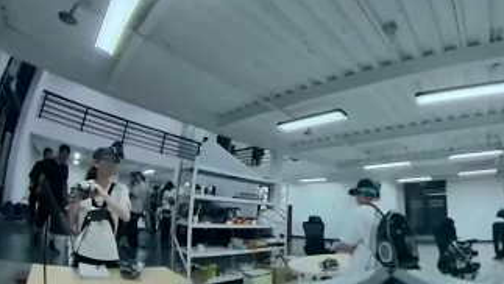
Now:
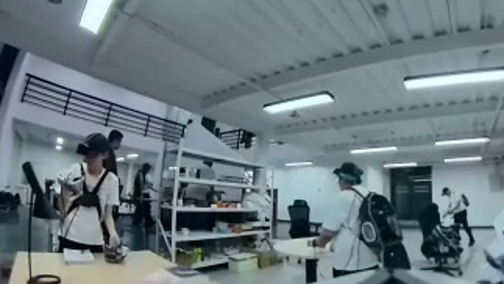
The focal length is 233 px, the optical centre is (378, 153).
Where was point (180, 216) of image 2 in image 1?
[195, 232]
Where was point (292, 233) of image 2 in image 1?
[307, 249]
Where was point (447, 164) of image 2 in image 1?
[461, 178]
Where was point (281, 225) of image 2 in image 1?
[296, 241]
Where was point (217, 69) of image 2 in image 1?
[231, 89]
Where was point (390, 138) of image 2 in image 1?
[404, 152]
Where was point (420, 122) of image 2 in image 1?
[433, 136]
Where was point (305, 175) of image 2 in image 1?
[319, 191]
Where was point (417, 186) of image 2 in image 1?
[432, 200]
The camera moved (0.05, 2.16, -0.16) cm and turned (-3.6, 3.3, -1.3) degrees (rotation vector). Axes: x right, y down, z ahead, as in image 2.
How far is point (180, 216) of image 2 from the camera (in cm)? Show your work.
Match in image 1: (195, 232)
Lens distortion: too large to triangulate
Depth by eye ≈ 284.2 cm
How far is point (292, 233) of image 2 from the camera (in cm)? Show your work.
Match in image 1: (307, 249)
Lens distortion: too large to triangulate
Depth by eye ≈ 395.9 cm
